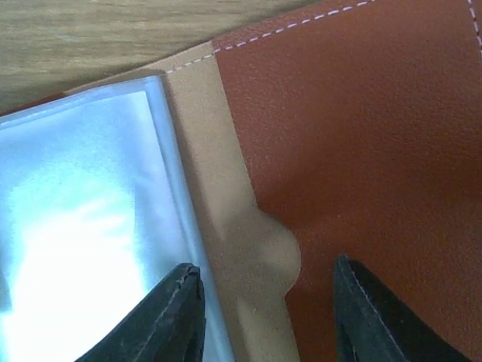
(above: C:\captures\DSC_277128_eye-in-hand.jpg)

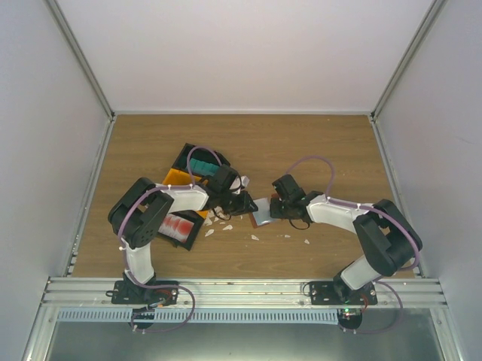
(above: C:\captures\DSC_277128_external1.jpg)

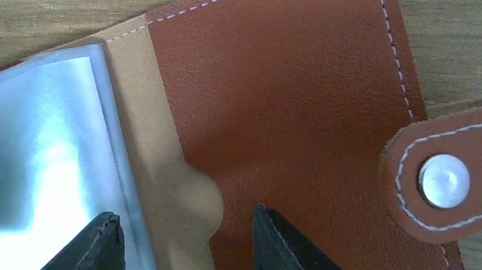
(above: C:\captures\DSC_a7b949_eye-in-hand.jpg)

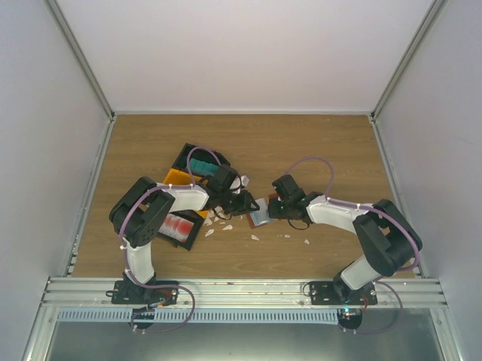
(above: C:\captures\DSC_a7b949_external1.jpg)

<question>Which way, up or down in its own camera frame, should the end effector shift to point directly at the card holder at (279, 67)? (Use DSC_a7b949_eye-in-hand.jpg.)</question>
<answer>up</answer>
